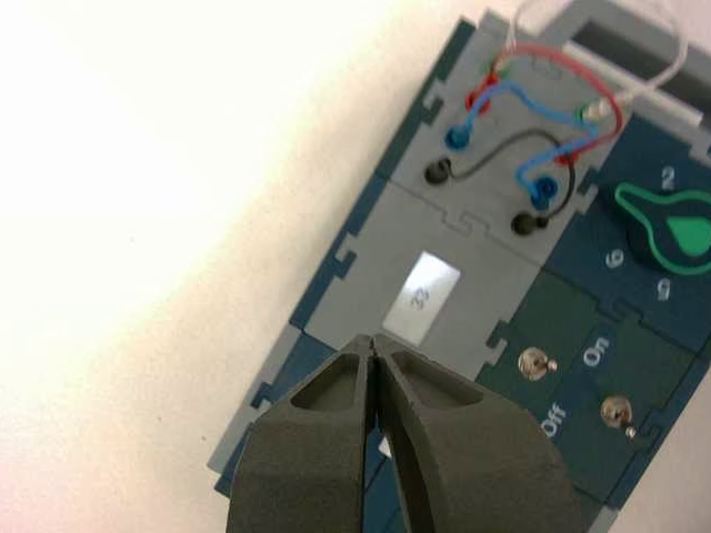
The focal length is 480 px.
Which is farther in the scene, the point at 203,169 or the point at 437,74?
the point at 203,169

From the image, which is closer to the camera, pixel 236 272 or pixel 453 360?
pixel 453 360

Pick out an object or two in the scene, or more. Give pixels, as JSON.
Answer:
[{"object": "blue wire", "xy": [538, 109]}]

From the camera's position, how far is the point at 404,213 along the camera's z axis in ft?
0.916

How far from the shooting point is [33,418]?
1.241 feet

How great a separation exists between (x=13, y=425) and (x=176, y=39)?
337 millimetres

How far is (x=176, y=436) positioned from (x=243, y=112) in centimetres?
26.0

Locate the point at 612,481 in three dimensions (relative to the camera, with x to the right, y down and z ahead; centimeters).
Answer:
(14.8, 12.5, 28.0)

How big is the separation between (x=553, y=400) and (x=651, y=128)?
0.539 feet

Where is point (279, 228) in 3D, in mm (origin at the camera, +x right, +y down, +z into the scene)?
(-59, -30, 370)

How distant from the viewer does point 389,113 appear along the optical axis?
36.7cm

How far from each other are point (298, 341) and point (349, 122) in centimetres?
17.8

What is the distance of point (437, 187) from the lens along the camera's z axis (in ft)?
0.913

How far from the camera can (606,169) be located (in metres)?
0.277

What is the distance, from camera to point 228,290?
37.2 cm

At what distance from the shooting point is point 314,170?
0.369 metres

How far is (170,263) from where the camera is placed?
0.373 meters

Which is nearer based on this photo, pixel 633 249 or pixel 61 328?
pixel 633 249
